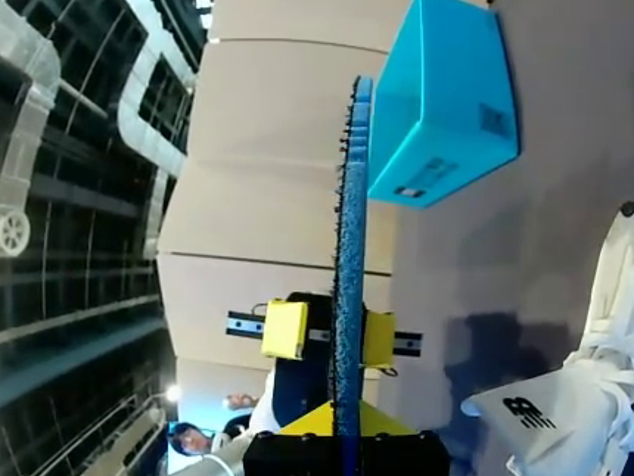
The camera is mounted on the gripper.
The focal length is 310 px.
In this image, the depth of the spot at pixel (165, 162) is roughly 5.64 m.
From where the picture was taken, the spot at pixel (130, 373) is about 5.00 m away.
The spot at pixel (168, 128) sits 5.58 m from the camera.
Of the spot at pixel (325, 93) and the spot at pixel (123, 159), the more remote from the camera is the spot at pixel (123, 159).
